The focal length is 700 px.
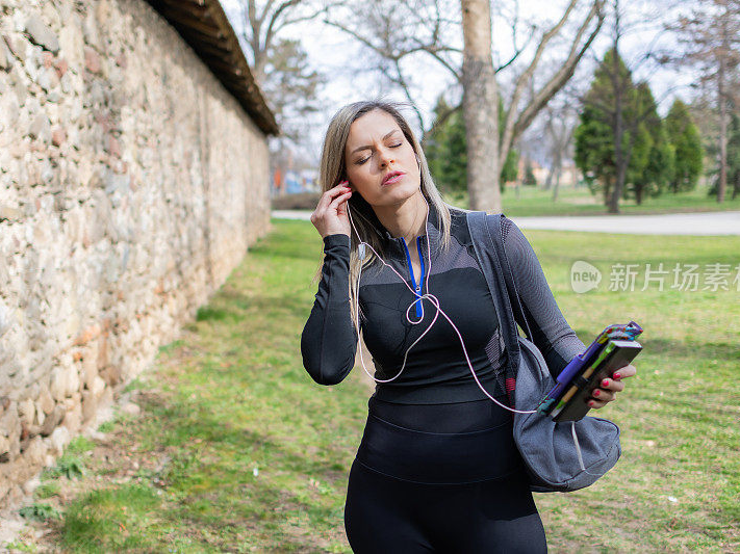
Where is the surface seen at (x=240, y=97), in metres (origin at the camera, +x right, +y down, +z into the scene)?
(-2.48, -3.47, 13.48)

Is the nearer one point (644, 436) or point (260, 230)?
point (644, 436)

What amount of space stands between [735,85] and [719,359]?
24.4m

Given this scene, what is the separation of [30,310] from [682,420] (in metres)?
4.42

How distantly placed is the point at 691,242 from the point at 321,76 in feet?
62.2

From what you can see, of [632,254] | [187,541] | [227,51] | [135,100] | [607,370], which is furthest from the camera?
[632,254]

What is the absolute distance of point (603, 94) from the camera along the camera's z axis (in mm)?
31433

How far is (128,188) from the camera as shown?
611 cm

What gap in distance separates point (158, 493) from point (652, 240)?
577 inches

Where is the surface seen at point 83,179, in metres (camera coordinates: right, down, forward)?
(-2.02, -0.69, 4.96)

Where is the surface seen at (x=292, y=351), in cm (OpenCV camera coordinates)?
(-83, 81, 753)

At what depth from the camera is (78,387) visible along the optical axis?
472 cm

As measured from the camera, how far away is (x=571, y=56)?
35.8ft

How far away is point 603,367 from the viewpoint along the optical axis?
1485 mm

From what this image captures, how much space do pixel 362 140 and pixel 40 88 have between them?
306 cm

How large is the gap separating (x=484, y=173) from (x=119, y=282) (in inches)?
211

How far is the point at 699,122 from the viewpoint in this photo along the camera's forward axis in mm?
35699

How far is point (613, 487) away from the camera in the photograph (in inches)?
163

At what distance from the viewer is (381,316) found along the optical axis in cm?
178

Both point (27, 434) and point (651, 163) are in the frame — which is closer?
point (27, 434)

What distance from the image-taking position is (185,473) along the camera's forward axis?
4378 mm

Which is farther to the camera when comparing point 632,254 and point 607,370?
point 632,254

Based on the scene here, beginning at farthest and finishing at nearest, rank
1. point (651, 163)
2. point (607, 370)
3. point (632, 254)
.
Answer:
point (651, 163) → point (632, 254) → point (607, 370)
